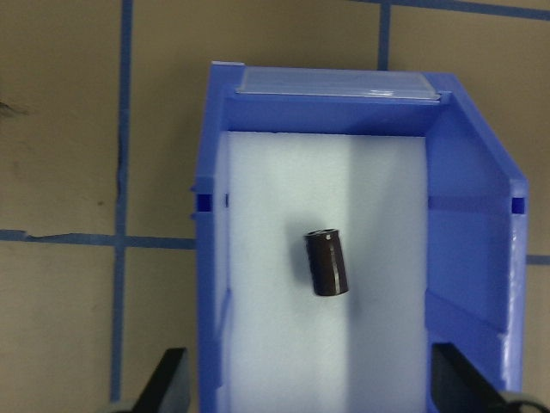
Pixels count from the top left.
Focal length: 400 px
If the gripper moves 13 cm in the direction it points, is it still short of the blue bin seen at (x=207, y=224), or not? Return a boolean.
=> False
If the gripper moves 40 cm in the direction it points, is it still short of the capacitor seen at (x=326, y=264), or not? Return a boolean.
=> False
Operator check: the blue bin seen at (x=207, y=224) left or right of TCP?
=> left
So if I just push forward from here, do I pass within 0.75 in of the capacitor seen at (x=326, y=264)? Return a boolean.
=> False
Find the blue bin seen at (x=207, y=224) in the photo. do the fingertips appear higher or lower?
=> Lower
